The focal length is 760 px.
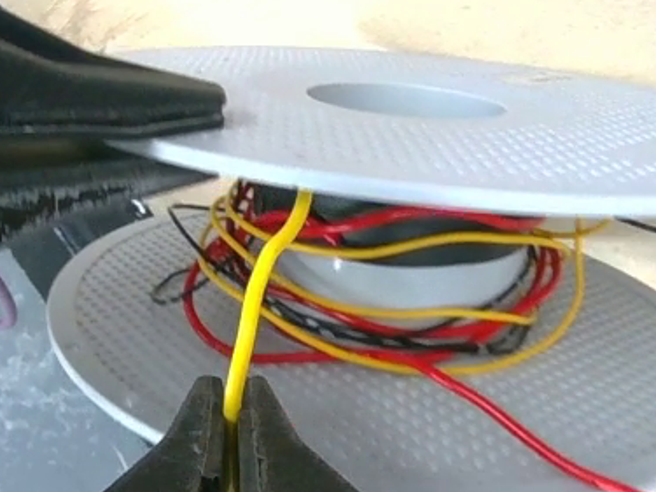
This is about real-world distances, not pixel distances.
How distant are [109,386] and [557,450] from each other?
0.336ft

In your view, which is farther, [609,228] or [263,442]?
[609,228]

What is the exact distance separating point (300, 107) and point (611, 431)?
102 millimetres

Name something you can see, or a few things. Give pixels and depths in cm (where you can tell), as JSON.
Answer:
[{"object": "spool", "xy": [534, 140], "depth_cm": 16.6}, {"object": "yellow cable", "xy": [256, 272]}]

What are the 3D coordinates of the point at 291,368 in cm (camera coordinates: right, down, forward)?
(-0.9, 3.0, 18.2)

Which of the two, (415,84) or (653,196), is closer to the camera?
(653,196)

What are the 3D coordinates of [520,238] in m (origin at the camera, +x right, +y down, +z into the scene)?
(0.047, -0.001, 0.196)

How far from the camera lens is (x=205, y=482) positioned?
0.09 metres

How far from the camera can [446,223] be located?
0.19m

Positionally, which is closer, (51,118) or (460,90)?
(51,118)

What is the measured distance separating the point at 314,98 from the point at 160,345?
2.96 inches

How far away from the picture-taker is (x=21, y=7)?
410 millimetres

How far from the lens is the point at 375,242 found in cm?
18.8

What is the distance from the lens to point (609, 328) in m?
0.21

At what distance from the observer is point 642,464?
0.558ft

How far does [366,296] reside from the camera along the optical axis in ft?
0.63

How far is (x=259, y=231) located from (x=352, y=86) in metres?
0.05

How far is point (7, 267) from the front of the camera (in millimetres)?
470
